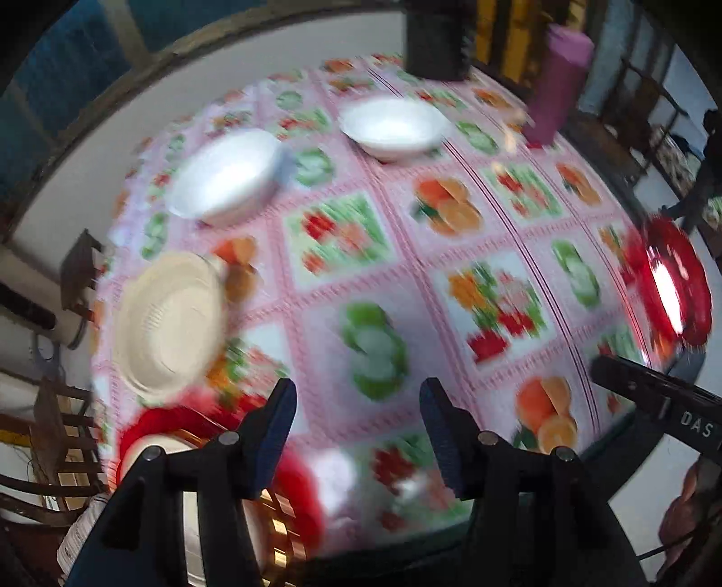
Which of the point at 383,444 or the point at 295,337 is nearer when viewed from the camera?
the point at 383,444

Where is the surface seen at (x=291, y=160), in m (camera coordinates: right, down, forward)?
(-0.085, -0.195, 0.317)

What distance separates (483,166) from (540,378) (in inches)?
10.12

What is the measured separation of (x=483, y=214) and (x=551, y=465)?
0.27 metres

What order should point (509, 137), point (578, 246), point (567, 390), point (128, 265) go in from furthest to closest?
1. point (509, 137)
2. point (128, 265)
3. point (578, 246)
4. point (567, 390)

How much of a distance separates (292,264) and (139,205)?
1.089 feet

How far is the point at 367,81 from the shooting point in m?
0.40

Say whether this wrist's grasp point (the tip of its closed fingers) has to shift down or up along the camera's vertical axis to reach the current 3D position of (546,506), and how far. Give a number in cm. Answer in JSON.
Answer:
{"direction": "down", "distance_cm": 1.7}

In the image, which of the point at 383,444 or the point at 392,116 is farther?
the point at 392,116

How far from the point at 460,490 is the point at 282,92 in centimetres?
61.3

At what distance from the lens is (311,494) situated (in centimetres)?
18.6

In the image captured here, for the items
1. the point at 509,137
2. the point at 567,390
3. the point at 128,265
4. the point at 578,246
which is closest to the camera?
the point at 567,390

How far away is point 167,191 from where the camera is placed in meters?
0.33

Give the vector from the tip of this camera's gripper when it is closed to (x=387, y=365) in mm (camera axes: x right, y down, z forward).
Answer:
(25, 8, 88)

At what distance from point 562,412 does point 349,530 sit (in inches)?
8.19

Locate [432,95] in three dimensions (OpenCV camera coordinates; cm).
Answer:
(13.4, -37.8, 36.4)

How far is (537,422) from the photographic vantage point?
18.6 centimetres

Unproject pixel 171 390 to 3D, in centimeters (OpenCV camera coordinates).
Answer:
(-15.1, 6.4, 18.3)

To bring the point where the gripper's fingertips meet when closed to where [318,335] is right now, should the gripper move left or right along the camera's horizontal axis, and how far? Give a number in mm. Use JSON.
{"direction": "left", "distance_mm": 32}

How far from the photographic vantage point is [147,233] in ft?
1.00

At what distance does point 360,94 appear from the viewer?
0.38 metres

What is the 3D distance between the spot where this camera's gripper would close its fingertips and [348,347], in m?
0.10

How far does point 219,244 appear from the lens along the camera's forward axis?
0.28 metres

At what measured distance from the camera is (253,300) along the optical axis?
0.824ft

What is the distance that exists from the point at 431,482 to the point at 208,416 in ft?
0.66

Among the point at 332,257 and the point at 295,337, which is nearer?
the point at 295,337

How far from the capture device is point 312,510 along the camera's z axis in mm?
180
